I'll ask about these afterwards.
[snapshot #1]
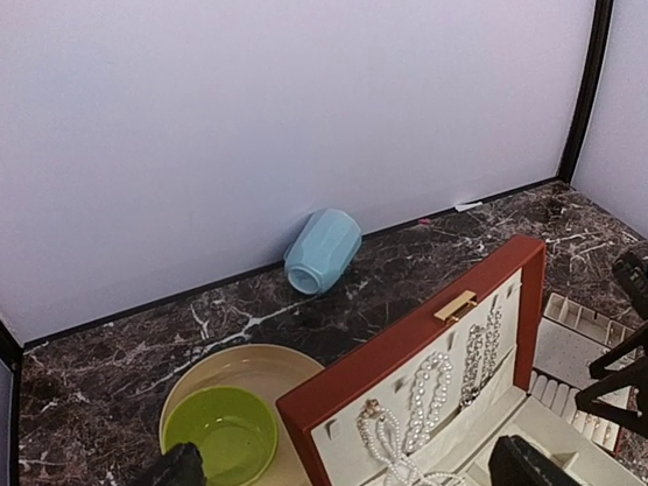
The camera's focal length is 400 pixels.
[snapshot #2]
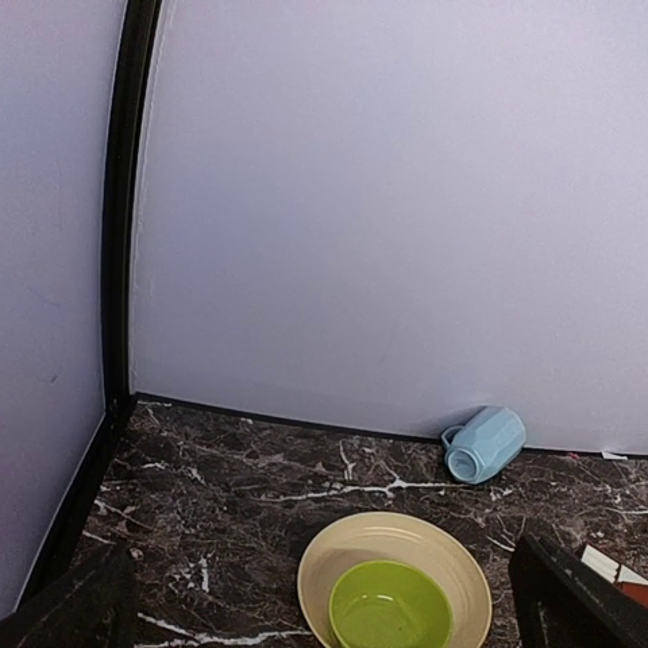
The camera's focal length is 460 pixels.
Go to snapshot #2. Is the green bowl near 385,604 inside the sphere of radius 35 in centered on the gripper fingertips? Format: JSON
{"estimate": true}

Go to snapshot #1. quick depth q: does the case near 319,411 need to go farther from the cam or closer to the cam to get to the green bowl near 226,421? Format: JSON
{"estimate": "farther"}

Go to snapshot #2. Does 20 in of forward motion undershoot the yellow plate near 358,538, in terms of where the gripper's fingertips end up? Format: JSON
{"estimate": false}

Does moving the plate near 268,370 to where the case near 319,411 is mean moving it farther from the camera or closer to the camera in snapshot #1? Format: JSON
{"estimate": "closer"}

